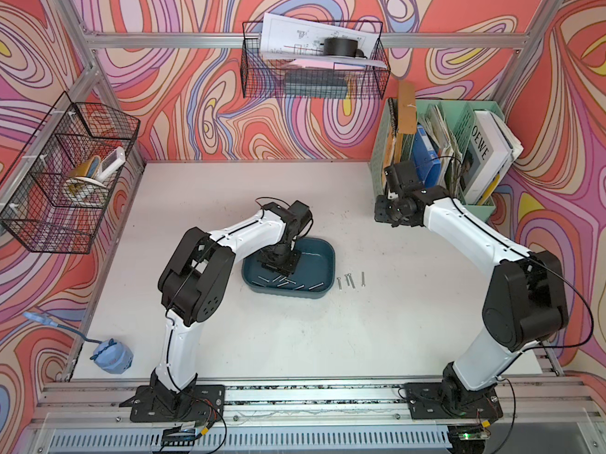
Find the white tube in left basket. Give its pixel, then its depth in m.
(111, 163), 0.759 m
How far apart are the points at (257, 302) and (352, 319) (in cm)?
25.1
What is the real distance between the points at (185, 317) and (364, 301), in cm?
53.2
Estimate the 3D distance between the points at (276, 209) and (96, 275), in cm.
63.3
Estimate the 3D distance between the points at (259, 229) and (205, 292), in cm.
16.1
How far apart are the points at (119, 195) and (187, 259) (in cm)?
72.3
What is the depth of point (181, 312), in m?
0.554
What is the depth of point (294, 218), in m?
0.715
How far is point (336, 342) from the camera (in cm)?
83.8
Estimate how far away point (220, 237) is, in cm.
55.7
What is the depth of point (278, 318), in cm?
87.8
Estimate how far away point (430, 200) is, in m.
0.631
